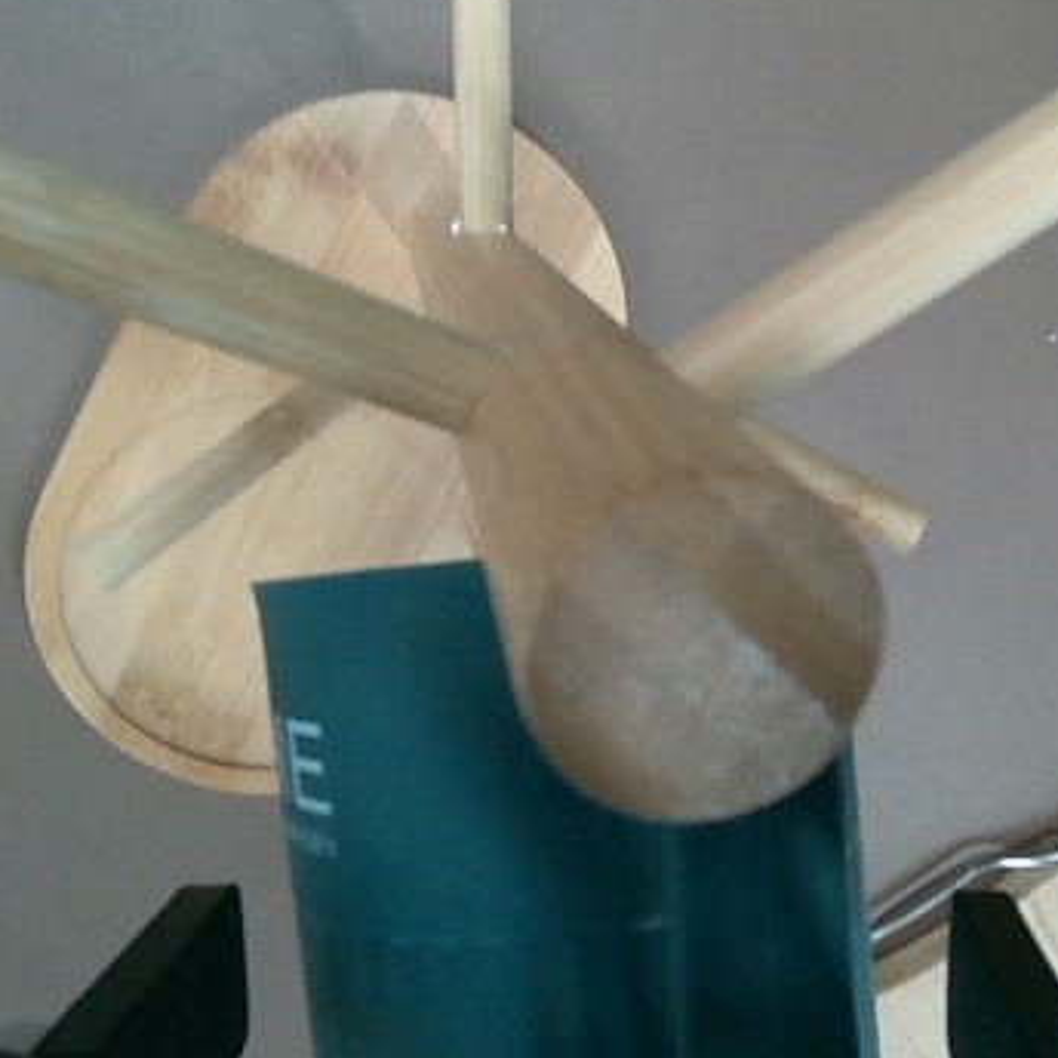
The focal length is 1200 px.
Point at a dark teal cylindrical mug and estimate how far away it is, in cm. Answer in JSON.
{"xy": [595, 1019], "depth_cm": 11.4}
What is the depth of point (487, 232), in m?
0.21
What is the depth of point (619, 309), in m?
0.35
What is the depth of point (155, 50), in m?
0.31
